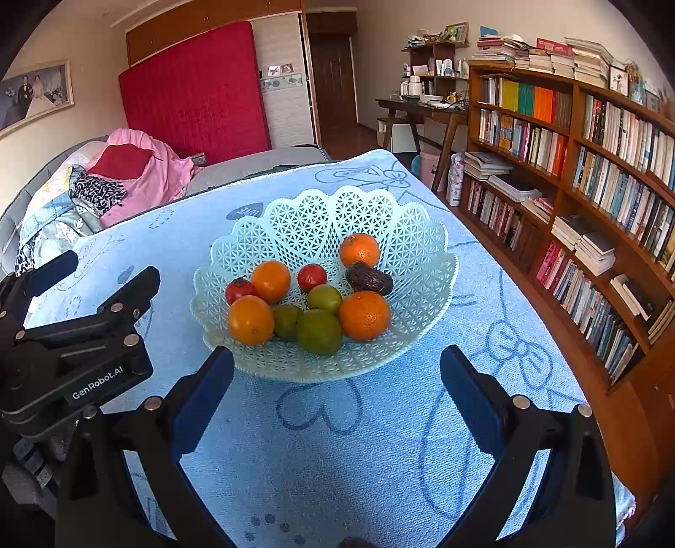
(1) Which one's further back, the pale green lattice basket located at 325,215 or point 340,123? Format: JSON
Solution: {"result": "point 340,123"}
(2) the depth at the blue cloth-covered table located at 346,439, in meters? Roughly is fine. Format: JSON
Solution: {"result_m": 0.15}
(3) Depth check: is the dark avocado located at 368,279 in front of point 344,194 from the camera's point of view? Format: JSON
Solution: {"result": true}
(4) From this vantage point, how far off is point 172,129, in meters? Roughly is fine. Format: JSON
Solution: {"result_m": 2.24}
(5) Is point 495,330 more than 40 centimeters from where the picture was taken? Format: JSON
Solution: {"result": false}
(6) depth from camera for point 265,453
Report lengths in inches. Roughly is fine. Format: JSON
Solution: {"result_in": 6}
